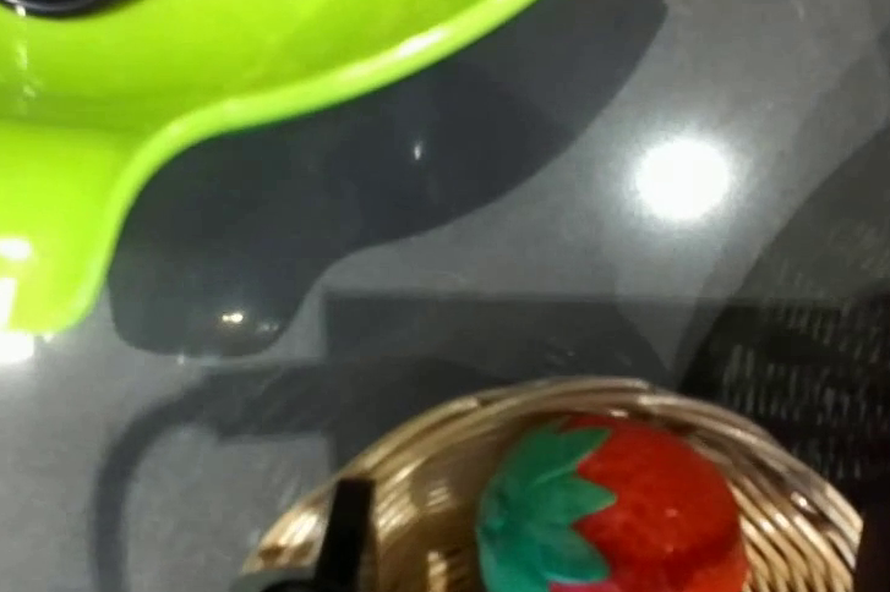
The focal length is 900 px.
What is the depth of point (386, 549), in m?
0.167
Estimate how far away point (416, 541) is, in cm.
17.1
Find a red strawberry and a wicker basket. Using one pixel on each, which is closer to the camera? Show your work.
Red strawberry: at (654, 542), depth ≈ 14.2 cm
Wicker basket: at (807, 565), depth ≈ 18.2 cm
Depths: 14.2 < 18.2
Closer: red strawberry
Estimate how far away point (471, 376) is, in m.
0.211
